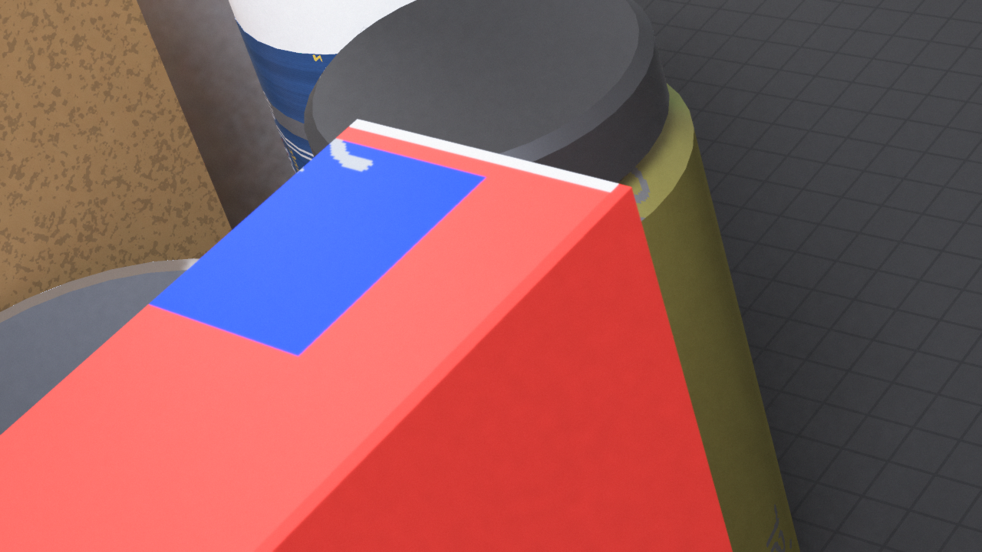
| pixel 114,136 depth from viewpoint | 383 millimeters. |
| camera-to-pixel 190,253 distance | 402 millimeters. |
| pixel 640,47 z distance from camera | 341 millimeters. |
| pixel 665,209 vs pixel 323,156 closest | Pixel 323,156. |
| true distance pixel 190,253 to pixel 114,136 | 30 millimeters. |
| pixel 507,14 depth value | 358 millimeters. |
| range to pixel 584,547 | 224 millimeters. |
